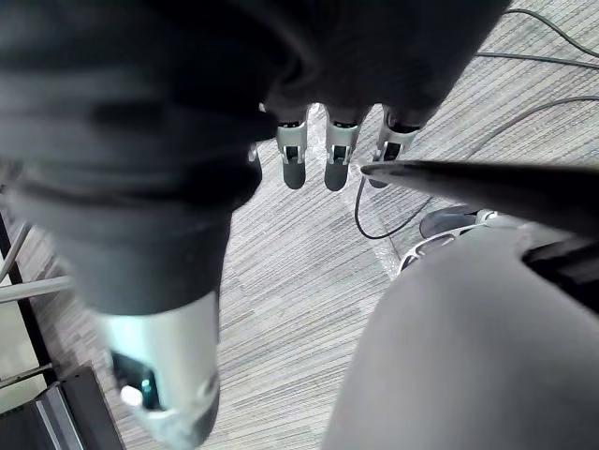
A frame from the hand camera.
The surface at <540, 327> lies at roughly 8.2cm from the camera.
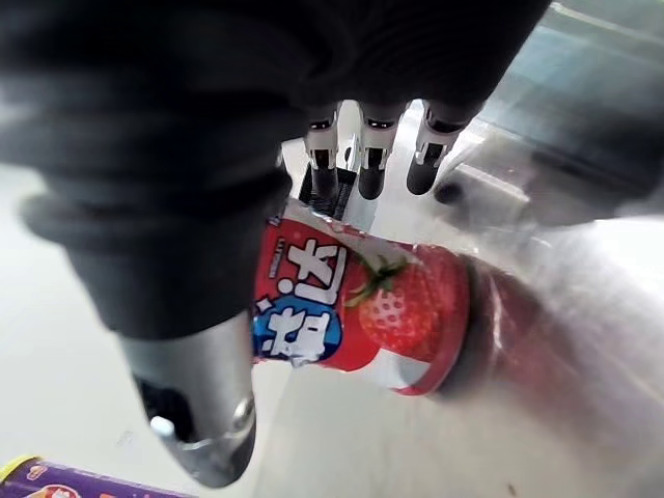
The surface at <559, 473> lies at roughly 10.6cm from the camera.
